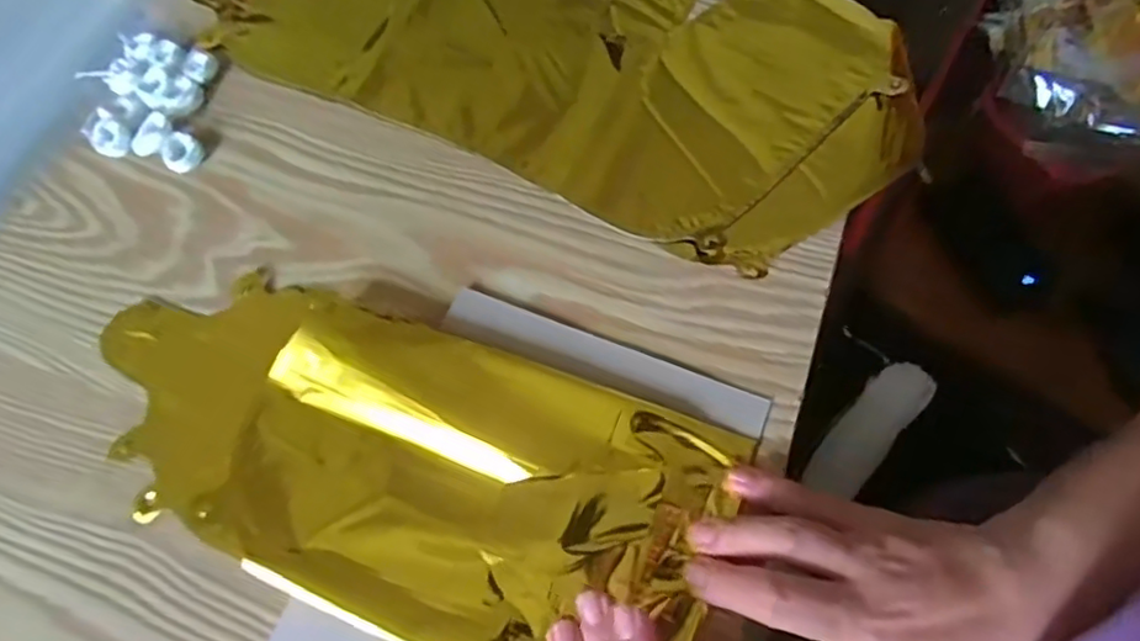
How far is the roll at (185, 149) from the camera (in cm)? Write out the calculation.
Opposite edges: (159, 152), (205, 152)
Physical size ~ 2.6 cm
Size in the image = 205 - 159 = 46 px
Focal length ~ 710 px
Distance = focal length * physical size / size in the image = 710 * 2.6 / 46 = 40.1 cm
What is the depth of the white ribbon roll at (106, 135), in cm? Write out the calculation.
Opposite edges: (84, 124), (130, 149)
Physical size ~ 3.0 cm
Size in the image = sqrt((130 - 84)**2 + (149 - 124)**2) = 52 px
Distance = focal length * physical size / size in the image = 710 * 3.0 / 52 = 41.0 cm
